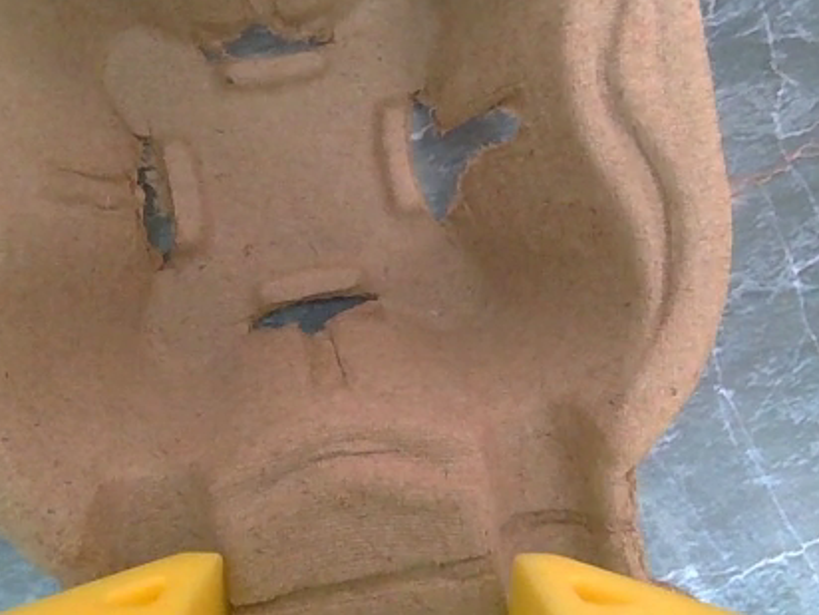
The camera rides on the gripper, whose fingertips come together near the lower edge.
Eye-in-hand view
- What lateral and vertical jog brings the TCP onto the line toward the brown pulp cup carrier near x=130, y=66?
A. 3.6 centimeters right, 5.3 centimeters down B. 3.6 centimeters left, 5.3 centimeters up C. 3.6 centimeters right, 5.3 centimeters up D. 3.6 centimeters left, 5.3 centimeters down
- B.
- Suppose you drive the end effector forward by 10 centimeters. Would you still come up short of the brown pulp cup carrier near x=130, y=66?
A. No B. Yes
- A.
